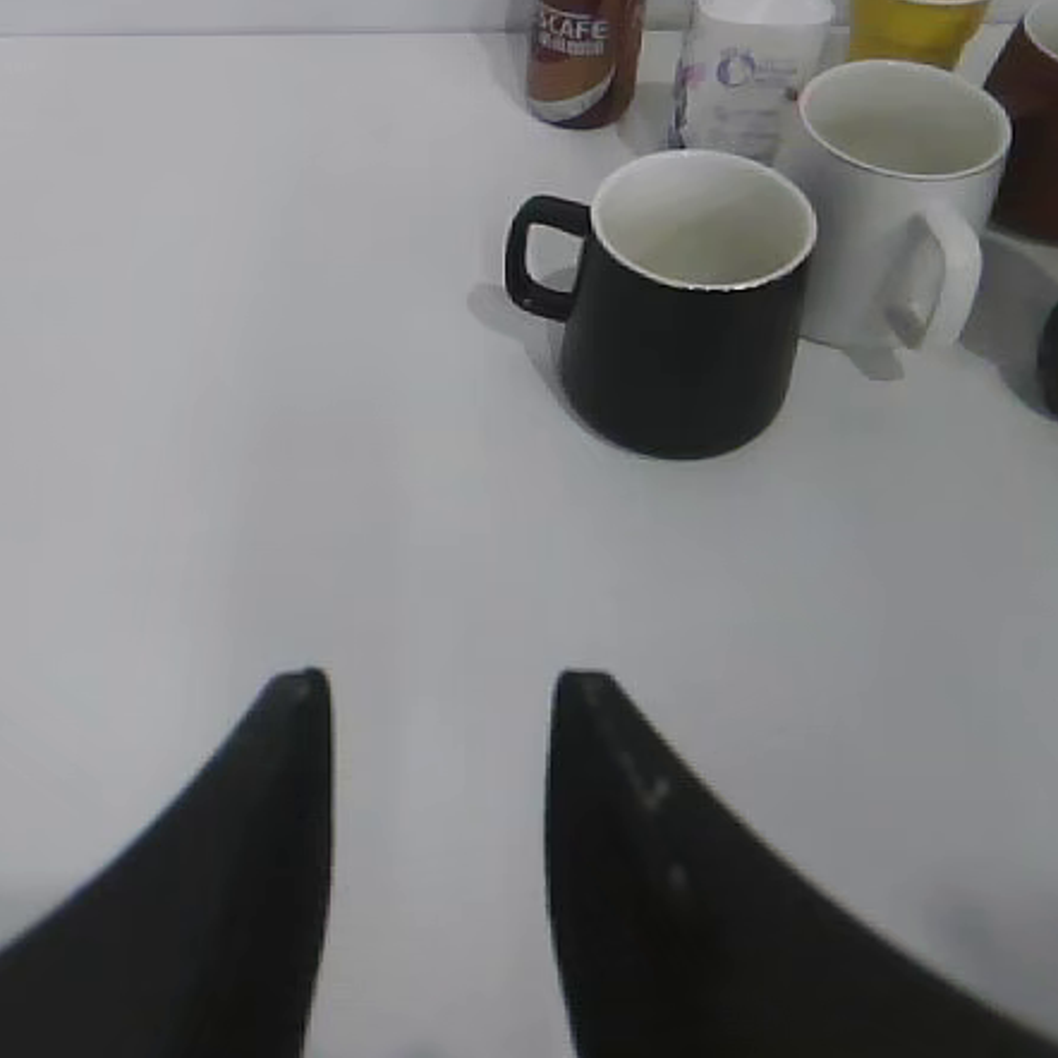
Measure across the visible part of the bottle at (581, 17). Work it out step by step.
Real size ~ 5.1 cm
Edge pixels: (536, 14), (642, 21)
Apparent size = sqrt((642 - 536)**2 + (21 - 14)**2) = 106 px
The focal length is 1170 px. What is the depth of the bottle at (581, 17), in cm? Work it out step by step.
Depth = focal length * real size / apparent size = 1170 * 5.1 / 106 = 56.3 cm
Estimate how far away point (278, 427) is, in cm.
47.1
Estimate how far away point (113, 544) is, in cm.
43.3
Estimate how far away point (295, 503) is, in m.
0.444
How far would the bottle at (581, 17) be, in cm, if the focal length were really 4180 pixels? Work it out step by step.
Depth = focal length * real size / apparent size = 4180 * 5.1 / 106 = 201.1 cm
